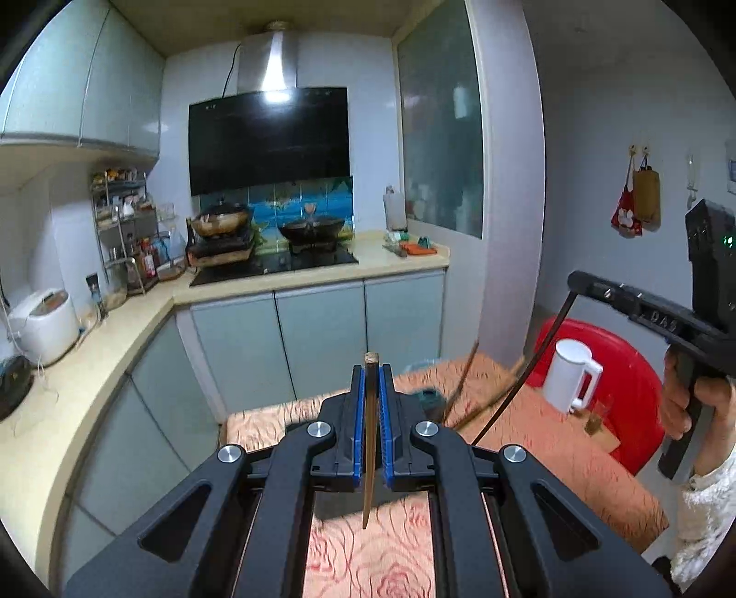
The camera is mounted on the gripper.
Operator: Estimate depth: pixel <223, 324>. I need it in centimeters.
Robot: 104.7
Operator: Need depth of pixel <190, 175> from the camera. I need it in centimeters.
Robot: 112.1
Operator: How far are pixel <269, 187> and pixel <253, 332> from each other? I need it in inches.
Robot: 31.7
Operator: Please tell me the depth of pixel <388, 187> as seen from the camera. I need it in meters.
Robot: 1.547
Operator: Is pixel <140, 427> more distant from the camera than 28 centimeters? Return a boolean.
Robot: true
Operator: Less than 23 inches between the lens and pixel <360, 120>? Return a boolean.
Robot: false
